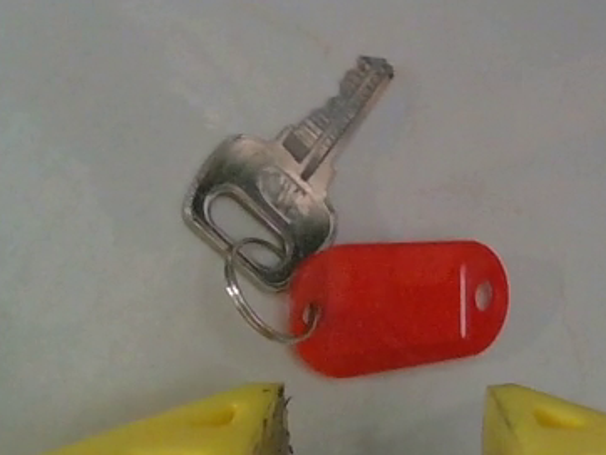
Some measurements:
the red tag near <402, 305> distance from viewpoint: 11.3cm.
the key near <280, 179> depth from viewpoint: 11.0cm.
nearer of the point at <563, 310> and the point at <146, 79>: The point at <146, 79>.
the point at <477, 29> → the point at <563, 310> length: 6.6cm.
